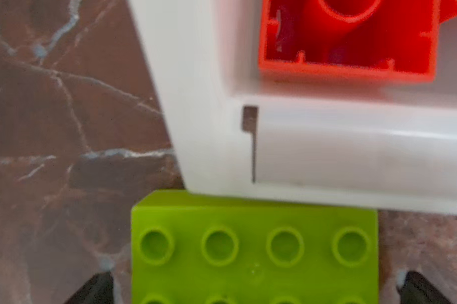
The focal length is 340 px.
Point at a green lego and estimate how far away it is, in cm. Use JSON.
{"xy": [254, 262], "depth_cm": 8.5}
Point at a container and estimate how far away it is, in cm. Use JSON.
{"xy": [452, 147], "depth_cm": 6.1}
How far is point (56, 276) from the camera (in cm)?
10.7
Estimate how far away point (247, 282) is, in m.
0.085
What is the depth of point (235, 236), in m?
0.084
